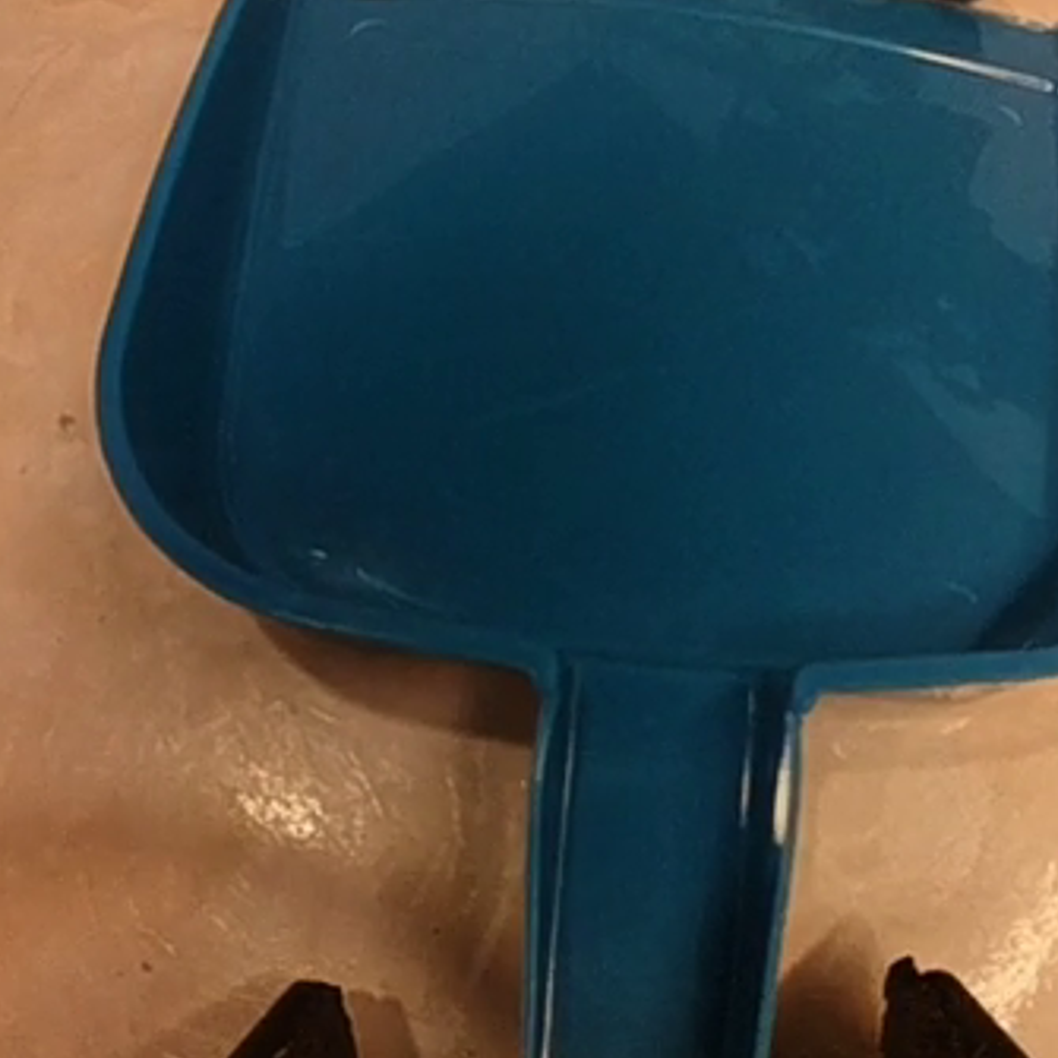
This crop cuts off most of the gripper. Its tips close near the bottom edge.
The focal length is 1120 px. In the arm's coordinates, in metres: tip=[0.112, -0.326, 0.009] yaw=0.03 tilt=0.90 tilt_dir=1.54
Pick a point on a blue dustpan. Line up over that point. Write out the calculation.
Blue dustpan: pixel (693, 342)
Spot straight below the gripper: (623, 1030)
Error right in the picture ≈ 0.010 m
Error up in the picture ≈ 0.074 m
Picture right, in the arm's axes = (cos(yaw), sin(yaw)) = (cos(0.03), sin(0.03)) = (1.000, 0.030)
Picture up, in the arm's axes = (-sin(yaw), cos(yaw)) = (-0.030, 1.000)
Move = error right * picture right + error up * picture up = 0.010 * (1.000, 0.030) + 0.074 * (-0.030, 1.000) = (0.008, 0.074) m
Goal = tip + move = (0.112, -0.326) + (0.008, 0.074) = (0.120, -0.252) m
Length of the move = sqrt(0.008^2 + 0.074^2) = 0.074 m
Lined up before moving (within 0.02 m)? 0.074 >= 0.02, so no
